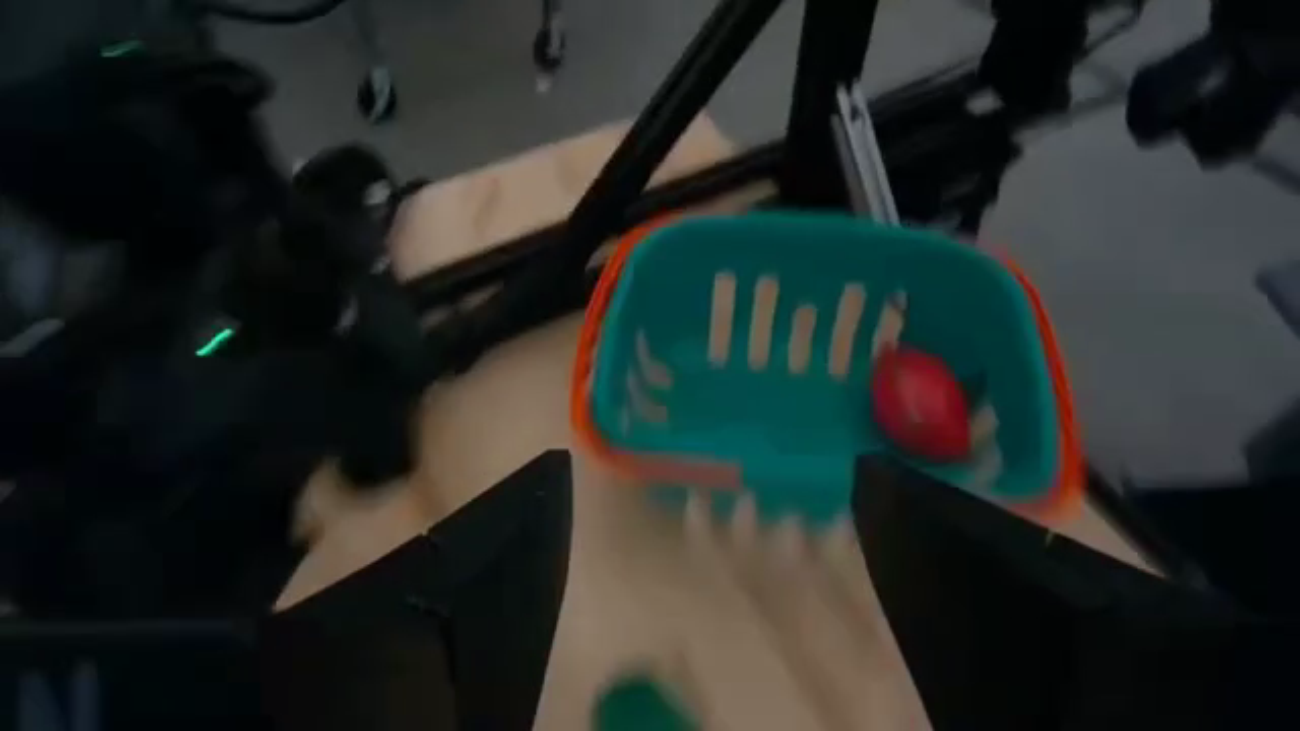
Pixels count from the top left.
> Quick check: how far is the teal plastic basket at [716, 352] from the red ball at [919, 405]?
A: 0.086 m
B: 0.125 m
B
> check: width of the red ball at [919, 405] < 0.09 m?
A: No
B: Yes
B
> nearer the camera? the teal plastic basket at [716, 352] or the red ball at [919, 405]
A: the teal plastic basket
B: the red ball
B
